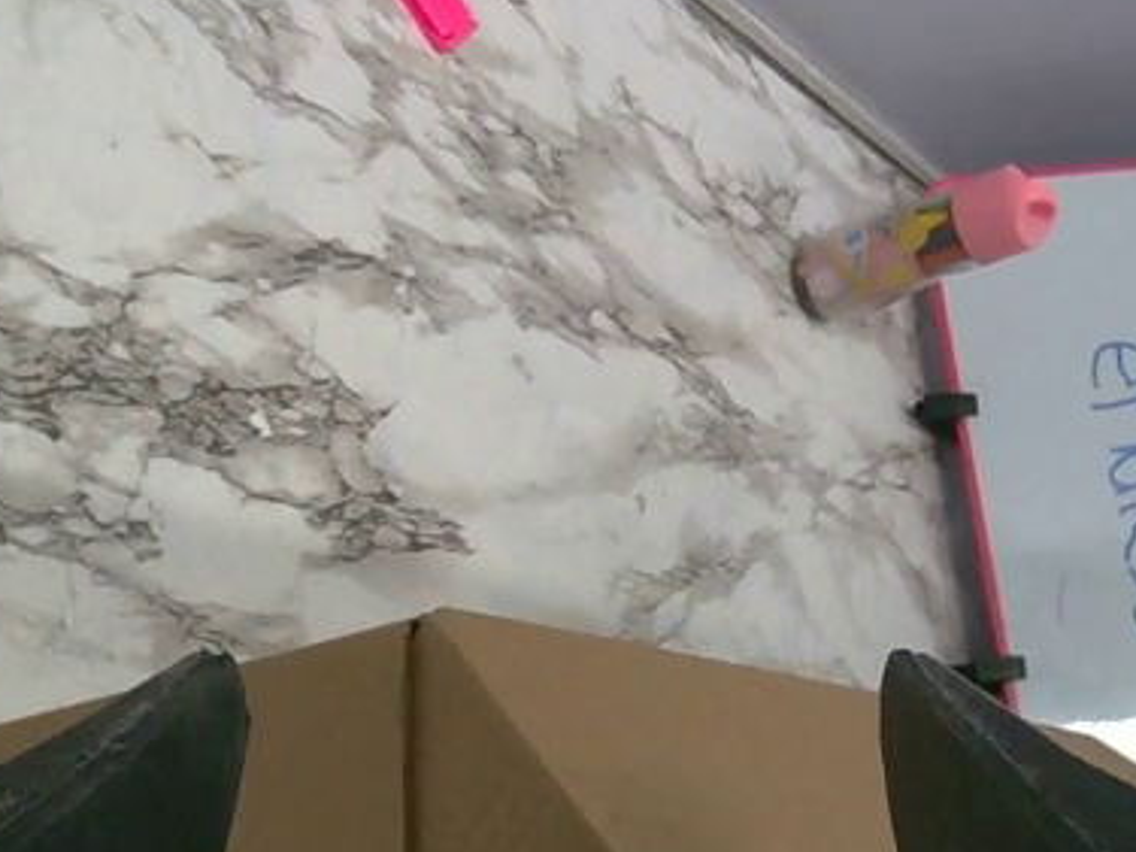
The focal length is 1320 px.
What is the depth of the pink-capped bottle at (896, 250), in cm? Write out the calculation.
Real size ≈ 13.5 cm
Edge pixels: (794, 292), (1050, 189)
Apparent size = √((1050 − 794)² + (292 − 189)²) = 276 px
Depth = focal length × real size / apparent size = 1320 × 13.5 / 276 = 64.6 cm
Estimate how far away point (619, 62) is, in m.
0.61
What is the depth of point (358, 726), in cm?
19.2
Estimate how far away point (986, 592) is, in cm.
73.3
